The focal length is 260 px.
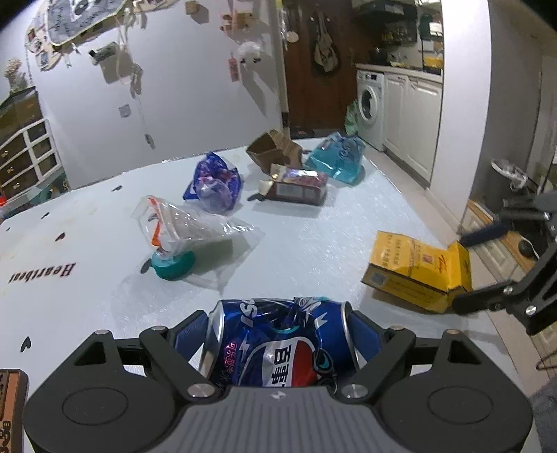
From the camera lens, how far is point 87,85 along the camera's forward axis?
2.356ft

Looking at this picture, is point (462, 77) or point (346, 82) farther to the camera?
point (346, 82)

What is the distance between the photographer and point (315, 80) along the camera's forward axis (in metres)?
2.49

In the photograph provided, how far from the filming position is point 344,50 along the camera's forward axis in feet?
7.39

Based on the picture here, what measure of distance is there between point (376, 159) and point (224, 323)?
8.158 ft

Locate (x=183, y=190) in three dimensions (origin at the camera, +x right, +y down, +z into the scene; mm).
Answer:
(-164, -111, 419)

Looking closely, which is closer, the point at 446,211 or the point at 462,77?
the point at 462,77

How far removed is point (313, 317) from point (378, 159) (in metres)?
2.47

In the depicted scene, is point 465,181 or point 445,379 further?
point 465,181

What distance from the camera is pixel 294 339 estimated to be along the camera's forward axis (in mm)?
117

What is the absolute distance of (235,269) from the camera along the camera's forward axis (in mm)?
263

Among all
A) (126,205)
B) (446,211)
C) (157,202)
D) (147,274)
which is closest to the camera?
(157,202)

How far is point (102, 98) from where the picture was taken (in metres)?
0.78

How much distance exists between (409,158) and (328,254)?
6.715ft

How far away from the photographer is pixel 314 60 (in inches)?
91.73

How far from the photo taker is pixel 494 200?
103.4 centimetres

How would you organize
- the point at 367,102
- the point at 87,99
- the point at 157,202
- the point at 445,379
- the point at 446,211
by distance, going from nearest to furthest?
the point at 445,379 < the point at 157,202 < the point at 87,99 < the point at 446,211 < the point at 367,102

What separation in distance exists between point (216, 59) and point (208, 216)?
2.905 ft

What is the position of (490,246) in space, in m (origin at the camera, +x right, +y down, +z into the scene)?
(1.152, -0.045, 1.063)

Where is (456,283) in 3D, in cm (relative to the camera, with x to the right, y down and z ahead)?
(14.1, 2.3, 17.0)

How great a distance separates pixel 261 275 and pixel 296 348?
14.2 centimetres

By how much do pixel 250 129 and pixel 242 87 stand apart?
0.610 ft

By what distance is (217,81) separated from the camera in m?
0.84
